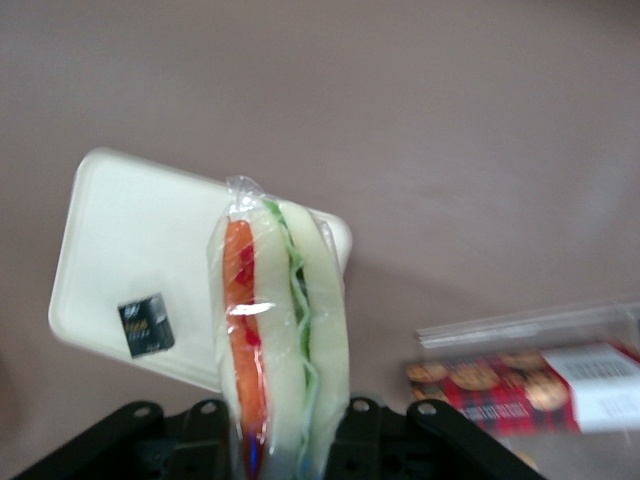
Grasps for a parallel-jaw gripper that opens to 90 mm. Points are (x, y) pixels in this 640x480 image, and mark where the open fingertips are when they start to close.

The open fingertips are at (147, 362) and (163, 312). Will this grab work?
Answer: No

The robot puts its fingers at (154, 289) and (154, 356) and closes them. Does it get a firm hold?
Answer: Yes

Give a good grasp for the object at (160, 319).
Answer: [[130, 297], [172, 351]]

